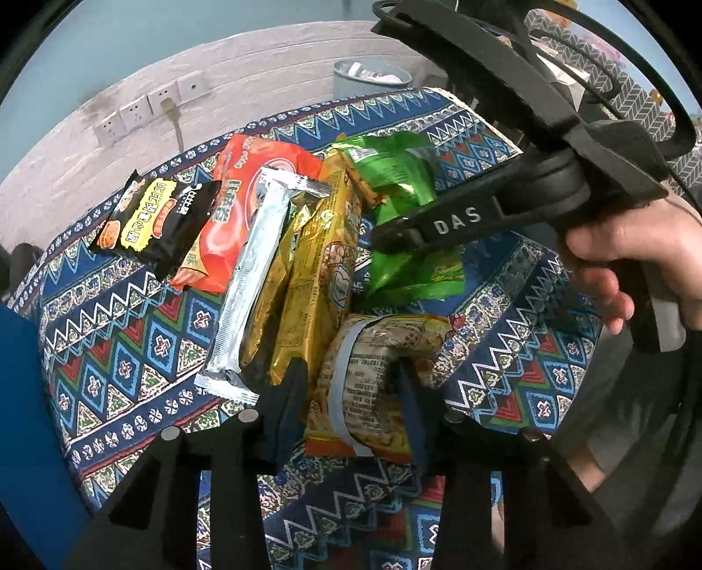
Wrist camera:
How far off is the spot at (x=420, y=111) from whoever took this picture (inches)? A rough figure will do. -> roughly 12 in
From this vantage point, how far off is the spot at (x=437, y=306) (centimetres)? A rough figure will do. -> roughly 20 cm
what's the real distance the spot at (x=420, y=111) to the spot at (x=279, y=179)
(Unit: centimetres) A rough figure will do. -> roughly 27 cm
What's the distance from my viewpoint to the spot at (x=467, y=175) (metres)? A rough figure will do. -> roughly 0.27 m
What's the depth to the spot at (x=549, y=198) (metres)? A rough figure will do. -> roughly 0.06 m
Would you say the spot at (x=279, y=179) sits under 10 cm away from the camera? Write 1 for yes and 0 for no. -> 0
